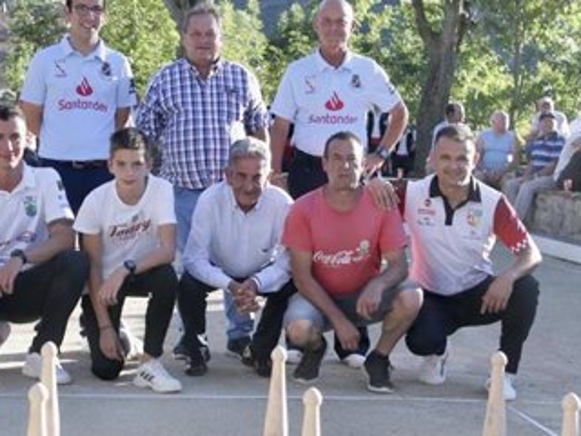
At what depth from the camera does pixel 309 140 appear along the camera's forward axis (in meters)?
8.90

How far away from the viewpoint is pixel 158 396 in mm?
7186

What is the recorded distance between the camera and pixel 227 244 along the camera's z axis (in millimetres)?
7897

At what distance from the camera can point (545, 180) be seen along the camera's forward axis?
18.1 m

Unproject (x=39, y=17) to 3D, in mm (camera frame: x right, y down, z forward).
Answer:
(-13008, -10364, 69181)

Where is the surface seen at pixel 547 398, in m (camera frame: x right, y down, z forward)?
(1.47, 1.03, 7.56)

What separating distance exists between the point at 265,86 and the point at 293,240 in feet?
197

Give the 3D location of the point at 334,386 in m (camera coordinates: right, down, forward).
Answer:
(0.26, 0.97, 7.64)

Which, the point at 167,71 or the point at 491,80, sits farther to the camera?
the point at 491,80

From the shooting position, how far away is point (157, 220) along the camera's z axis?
25.1 feet

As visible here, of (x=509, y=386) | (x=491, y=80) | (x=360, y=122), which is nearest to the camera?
(x=509, y=386)

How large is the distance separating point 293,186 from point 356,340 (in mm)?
1793

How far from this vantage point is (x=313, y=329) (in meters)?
7.45

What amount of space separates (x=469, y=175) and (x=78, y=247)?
2491 mm

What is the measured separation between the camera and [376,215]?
24.9ft

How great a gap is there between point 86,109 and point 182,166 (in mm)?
754

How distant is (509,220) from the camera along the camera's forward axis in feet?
25.1

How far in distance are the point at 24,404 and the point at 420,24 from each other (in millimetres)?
18391

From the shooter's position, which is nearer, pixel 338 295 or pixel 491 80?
pixel 338 295

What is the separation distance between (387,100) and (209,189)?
162 cm

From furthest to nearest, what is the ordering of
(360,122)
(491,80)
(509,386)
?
(491,80) → (360,122) → (509,386)

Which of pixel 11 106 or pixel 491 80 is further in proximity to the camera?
pixel 491 80

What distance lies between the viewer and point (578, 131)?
1707 centimetres
